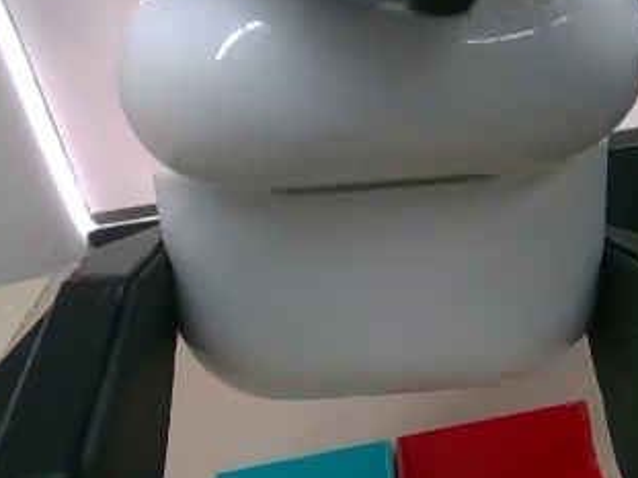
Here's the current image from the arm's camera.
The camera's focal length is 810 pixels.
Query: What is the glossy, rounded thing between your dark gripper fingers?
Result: It is a glossy white object with rounded sides and a thin dark slit across its front.
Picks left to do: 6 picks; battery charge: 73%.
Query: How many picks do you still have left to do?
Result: I have 6 picks left to do.
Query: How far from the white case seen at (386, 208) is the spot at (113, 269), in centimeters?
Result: 2.9 cm
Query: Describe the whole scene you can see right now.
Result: A large, glossy white object with rounded sides fills most of the view between two dark gripper fingers. Below it, a teal block-like object and a red one sit side by side on a pale surface. A bright strip of light runs along the left side.
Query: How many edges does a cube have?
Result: Twelve edges.
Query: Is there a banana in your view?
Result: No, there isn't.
